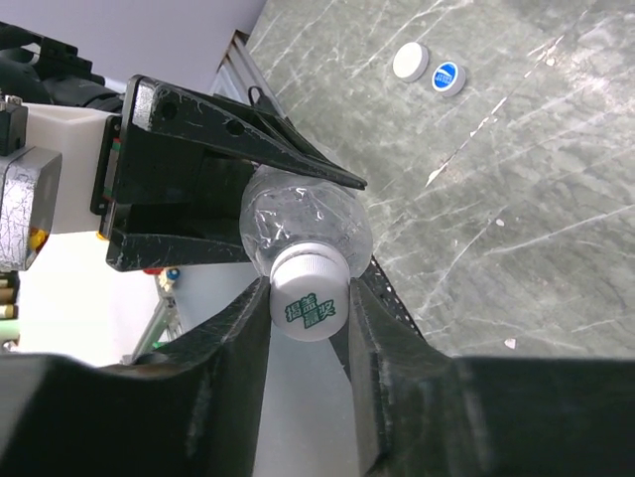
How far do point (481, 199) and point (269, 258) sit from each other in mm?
264

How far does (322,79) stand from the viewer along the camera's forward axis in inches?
21.89

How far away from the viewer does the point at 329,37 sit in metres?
0.55

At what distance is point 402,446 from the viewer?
0.06m

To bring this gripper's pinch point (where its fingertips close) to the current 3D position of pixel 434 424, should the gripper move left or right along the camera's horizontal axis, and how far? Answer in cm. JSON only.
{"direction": "right", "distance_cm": 1.8}

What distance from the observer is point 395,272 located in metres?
0.43

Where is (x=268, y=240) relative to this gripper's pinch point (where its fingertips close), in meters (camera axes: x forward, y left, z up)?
(0.024, 0.020, 0.016)

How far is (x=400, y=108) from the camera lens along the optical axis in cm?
44.8

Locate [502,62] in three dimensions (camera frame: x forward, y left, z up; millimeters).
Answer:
(363, -167, 163)

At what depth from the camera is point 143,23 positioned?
67.3 cm

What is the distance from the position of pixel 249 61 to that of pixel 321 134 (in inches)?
10.96

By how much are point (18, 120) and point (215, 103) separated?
87 mm

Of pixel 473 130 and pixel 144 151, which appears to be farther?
pixel 473 130

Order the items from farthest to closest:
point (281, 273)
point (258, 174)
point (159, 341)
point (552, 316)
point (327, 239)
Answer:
1. point (159, 341)
2. point (552, 316)
3. point (258, 174)
4. point (327, 239)
5. point (281, 273)

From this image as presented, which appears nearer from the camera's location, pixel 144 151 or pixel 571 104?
pixel 144 151

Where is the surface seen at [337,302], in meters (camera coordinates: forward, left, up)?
(0.140, -0.005, -0.024)

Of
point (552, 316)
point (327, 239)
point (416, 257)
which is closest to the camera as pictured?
point (327, 239)

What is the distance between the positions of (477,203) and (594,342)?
148mm

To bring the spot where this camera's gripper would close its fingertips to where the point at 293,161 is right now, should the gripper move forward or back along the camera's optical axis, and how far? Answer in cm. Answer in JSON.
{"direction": "forward", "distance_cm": 5.6}

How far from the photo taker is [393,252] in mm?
439

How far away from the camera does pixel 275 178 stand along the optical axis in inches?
7.88

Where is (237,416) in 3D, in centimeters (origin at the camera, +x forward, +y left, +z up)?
(9.3, 2.1, -4.3)

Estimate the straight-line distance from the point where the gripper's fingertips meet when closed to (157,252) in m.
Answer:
0.09

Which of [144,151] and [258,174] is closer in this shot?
[144,151]

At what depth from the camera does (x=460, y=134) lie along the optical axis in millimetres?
389

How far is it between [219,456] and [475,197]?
0.35 meters

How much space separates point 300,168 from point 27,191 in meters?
0.12
